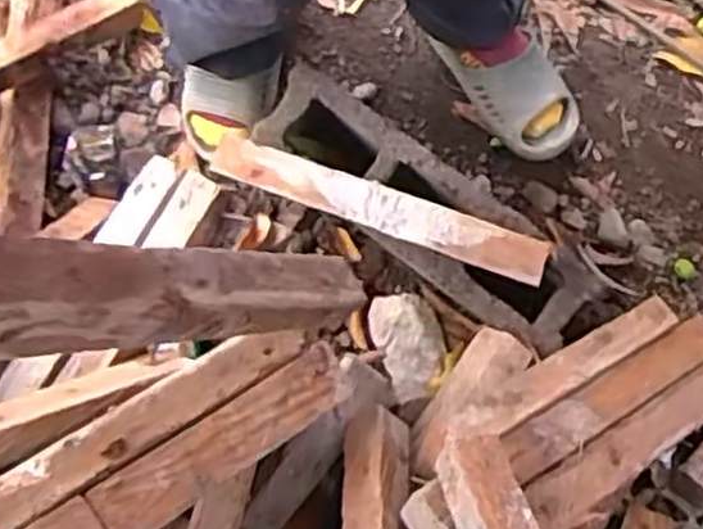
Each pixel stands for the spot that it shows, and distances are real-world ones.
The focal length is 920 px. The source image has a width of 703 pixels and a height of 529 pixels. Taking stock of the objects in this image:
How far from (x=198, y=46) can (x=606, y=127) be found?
1.859 ft

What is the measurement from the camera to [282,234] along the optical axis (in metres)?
1.121

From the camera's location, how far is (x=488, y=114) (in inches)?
45.94

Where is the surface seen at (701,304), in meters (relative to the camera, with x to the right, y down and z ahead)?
(0.446, 0.049, 1.150)

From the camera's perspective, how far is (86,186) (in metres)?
1.173

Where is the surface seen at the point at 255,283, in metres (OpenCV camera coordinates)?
(-0.068, 0.011, 0.678)

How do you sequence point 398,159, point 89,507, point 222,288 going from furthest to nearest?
1. point 398,159
2. point 89,507
3. point 222,288

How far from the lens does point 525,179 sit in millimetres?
1175

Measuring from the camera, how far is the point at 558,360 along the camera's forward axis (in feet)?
3.001

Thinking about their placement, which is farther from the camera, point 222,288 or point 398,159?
point 398,159

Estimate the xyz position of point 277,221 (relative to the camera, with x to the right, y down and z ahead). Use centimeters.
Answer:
(-8.8, -5.5, 112.3)

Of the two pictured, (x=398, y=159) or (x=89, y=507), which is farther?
(x=398, y=159)

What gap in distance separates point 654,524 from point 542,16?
0.662 metres

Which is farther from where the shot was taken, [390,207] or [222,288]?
[390,207]

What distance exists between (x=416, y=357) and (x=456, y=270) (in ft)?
0.376

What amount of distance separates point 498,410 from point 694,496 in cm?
32.4

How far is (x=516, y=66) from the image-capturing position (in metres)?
1.142

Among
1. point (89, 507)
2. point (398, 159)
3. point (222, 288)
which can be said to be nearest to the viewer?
point (222, 288)

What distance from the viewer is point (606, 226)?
3.812 feet

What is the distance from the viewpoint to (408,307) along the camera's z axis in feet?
3.282

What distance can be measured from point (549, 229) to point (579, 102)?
0.182 metres

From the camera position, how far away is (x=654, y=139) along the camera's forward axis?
119.5cm

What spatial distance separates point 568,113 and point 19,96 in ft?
2.250
